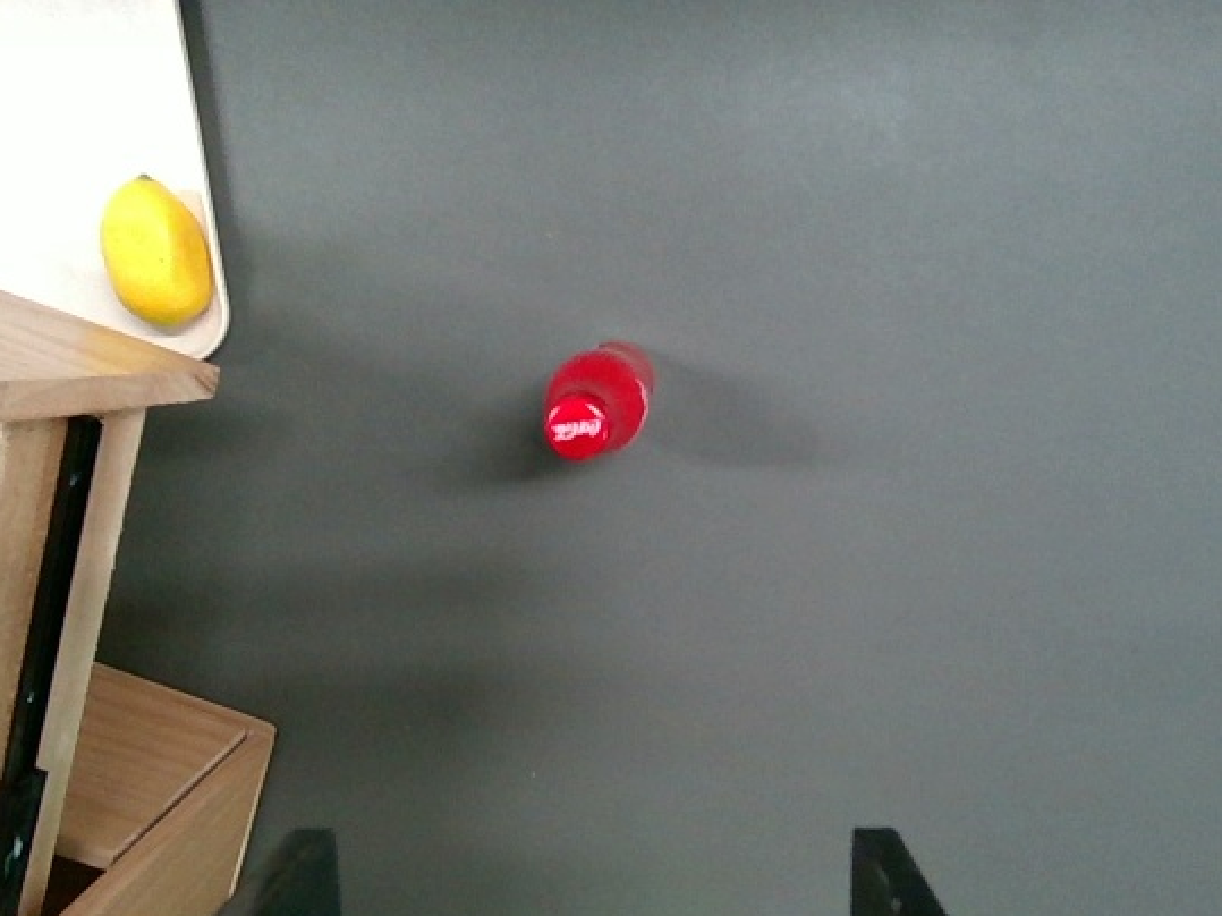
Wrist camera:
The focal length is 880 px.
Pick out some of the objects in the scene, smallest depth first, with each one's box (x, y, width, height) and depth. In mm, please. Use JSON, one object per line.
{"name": "red bottle", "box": [544, 342, 111, 118], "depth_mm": 375}
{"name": "yellow lemon", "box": [100, 175, 113, 151], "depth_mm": 497}

